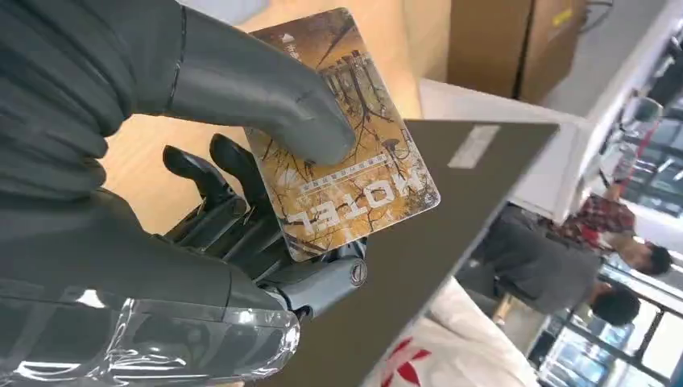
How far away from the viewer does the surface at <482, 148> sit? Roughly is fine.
0.34 meters.
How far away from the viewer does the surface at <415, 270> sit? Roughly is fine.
0.29 meters.
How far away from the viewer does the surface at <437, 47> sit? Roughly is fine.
0.54 meters.
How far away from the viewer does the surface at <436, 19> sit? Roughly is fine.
0.51 meters.
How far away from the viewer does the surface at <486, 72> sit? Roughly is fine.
0.53 meters.
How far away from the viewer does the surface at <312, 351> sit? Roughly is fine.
0.29 meters.
